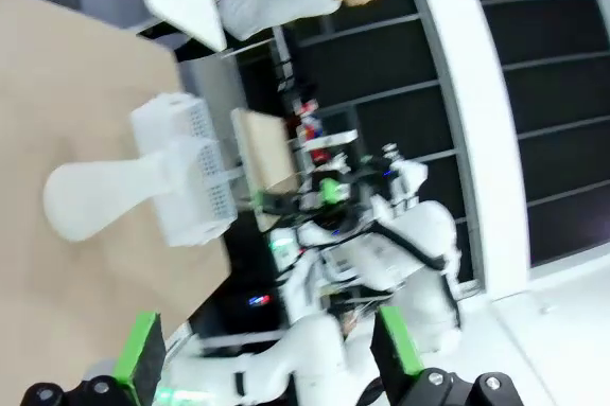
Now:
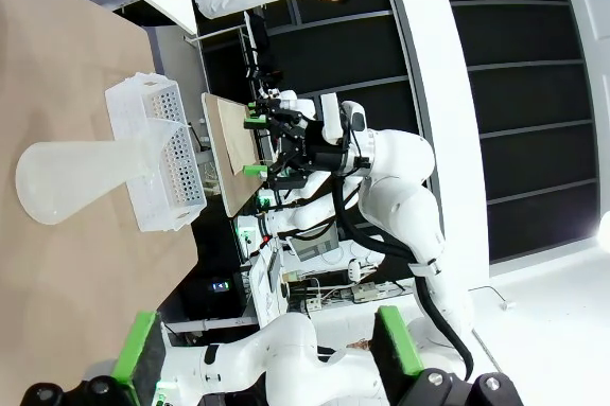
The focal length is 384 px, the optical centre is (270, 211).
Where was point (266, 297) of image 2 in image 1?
[302, 309]
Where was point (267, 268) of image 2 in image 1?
[303, 281]
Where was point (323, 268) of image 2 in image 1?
[360, 280]
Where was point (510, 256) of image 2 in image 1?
[550, 258]
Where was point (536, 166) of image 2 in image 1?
[572, 166]
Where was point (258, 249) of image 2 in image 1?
[293, 263]
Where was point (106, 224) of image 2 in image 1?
[135, 239]
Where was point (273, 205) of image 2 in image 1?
[307, 218]
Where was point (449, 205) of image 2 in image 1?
[487, 209]
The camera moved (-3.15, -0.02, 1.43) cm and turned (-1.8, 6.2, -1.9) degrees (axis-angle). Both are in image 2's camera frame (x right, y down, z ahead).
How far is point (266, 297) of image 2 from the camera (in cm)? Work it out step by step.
In image 1: (302, 309)
Lens distortion: small
Corrected for the turn = (302, 309) rotated by (1.8, -6.2, 1.9) degrees = (257, 296)
Shift in x = 257 − 266 = -9 px, too small to triangulate
Depth ≈ 209.2 cm
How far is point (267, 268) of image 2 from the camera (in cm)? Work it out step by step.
In image 1: (303, 281)
Lens distortion: small
Corrected for the turn = (303, 281) rotated by (1.8, -6.2, 1.9) degrees = (259, 269)
Shift in x = 259 − 267 = -8 px, too small to triangulate
Depth ≈ 222.0 cm
